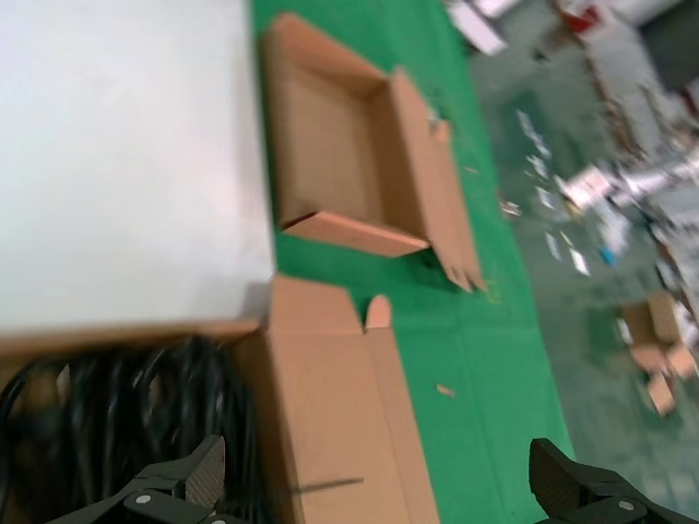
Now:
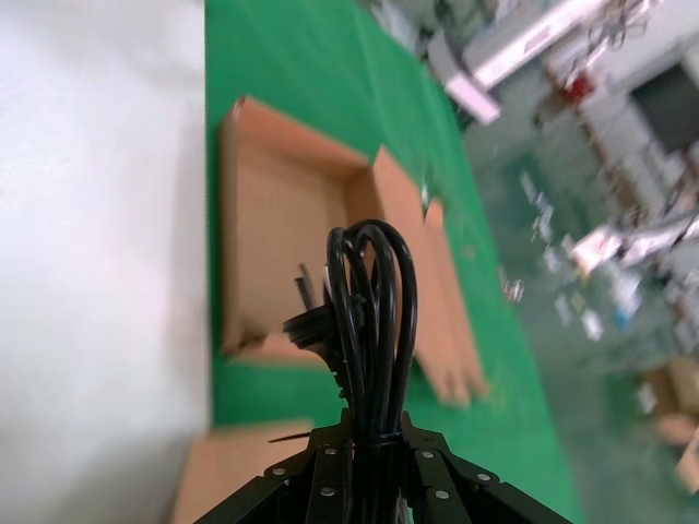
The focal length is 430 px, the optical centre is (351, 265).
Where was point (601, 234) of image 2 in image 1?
[595, 171]
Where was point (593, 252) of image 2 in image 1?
[586, 189]
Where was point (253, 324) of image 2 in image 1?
[308, 202]
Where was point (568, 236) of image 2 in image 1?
[563, 174]
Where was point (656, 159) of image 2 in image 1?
[656, 98]
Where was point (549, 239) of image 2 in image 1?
[543, 175]
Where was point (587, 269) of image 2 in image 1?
[579, 204]
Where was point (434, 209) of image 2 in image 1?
[441, 126]
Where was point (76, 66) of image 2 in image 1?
out of view
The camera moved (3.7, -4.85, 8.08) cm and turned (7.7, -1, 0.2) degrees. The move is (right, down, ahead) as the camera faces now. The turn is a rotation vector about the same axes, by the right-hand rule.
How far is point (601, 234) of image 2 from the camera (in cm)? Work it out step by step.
Match in image 1: (595, 171)
Lens distortion: small
Corrected for the turn = (595, 171) rotated by (-7.7, 1, -0.2) degrees = (600, 229)
Parallax in y = 229 - 234 = -5 px, too small to triangulate
Depth by eye ~ 355.3 cm
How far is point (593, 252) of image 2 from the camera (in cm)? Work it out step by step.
Match in image 1: (586, 189)
Lens distortion: small
Corrected for the turn = (586, 189) rotated by (-7.7, 1, -0.2) degrees = (592, 246)
Parallax in y = 246 - 252 = -6 px, too small to triangulate
Depth by eye ~ 364.6 cm
